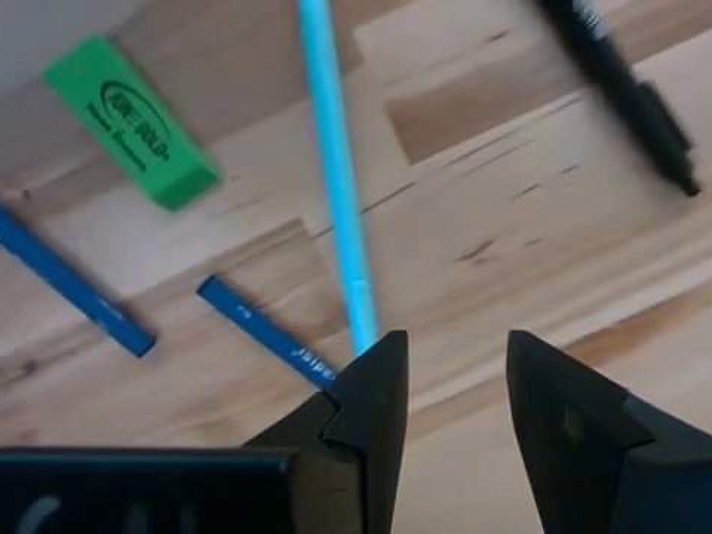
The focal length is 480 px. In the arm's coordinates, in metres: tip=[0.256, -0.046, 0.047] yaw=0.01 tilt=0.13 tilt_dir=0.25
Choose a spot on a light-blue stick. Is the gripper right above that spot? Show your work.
Light-blue stick: at (356, 260)
Where the gripper would land: (427, 269)
Gap right in the picture: about -0.024 m
Gap up in the picture: about 0.005 m
Picture right, in the arm's axes = (cos(yaw), sin(yaw)) = (cos(0.01), sin(0.01)) = (1.000, 0.010)
Picture up, in the arm's axes = (-sin(yaw), cos(yaw)) = (-0.010, 1.000)
Move = gap right * picture right + gap up * picture up = -0.024 * (1.000, 0.010) + 0.005 * (-0.010, 1.000) = (-0.024, 0.005) m
Target = tip + move = (0.256, -0.046) + (-0.024, 0.005) = (0.232, -0.041) m
Length of the move = sqrt((-0.024)^2 + 0.005^2) = 0.025 m
Lined up (within 0.02 m)? 0.025 >= 0.02, so no
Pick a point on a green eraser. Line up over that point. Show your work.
Green eraser: at (94, 76)
Where the gripper would land: (427, 269)
Gap right in the picture: about -0.095 m
Gap up in the picture: about 0.063 m
Picture right, in the arm's axes = (cos(yaw), sin(yaw)) = (cos(0.01), sin(0.01)) = (1.000, 0.010)
Picture up, in the arm's axes = (-sin(yaw), cos(yaw)) = (-0.010, 1.000)
Move = gap right * picture right + gap up * picture up = -0.095 * (1.000, 0.010) + 0.063 * (-0.010, 1.000) = (-0.096, 0.062) m
Target = tip + move = (0.256, -0.046) + (-0.096, 0.062) = (0.160, 0.016) m
Length of the move = sqrt((-0.096)^2 + 0.062^2) = 0.114 m
Lined up already (within 0.02 m)? 0.114 >= 0.02, so no
